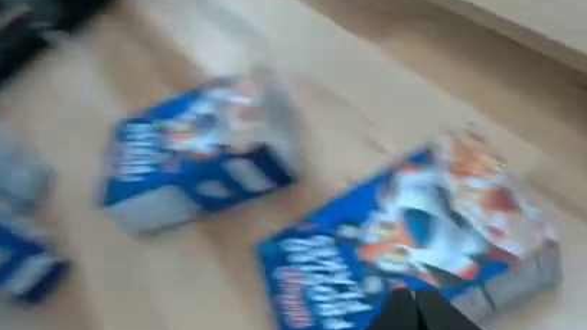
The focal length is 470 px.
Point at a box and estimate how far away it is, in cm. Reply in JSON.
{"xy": [436, 226], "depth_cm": 19.5}
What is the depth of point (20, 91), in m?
0.502
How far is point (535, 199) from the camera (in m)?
0.232
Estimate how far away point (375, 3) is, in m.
0.354
